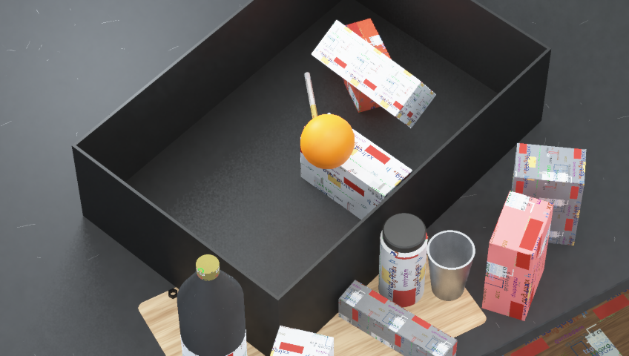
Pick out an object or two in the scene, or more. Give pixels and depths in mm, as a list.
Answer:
- jar (403, 259): 2806 mm

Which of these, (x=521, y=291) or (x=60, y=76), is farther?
(x=60, y=76)

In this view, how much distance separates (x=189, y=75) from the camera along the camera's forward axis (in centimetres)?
301.8

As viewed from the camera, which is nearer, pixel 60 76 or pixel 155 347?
pixel 155 347

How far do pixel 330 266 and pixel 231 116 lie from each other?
0.427 m

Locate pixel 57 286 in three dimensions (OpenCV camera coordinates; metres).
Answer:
(-0.375, 0.158, 2.934)

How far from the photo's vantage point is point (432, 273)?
9.417ft

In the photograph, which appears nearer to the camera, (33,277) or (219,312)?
(219,312)

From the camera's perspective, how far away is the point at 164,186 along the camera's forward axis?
9.972 feet

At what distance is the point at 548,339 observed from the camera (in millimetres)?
3886

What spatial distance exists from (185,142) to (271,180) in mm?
153

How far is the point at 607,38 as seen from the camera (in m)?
3.220

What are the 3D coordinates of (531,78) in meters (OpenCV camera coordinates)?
(0.322, -0.148, 2.986)

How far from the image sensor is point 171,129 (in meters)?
3.066

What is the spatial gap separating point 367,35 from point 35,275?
0.637 meters

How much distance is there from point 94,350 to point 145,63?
1.768 ft

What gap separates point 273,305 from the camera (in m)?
2.733

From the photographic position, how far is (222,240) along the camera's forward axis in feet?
9.771
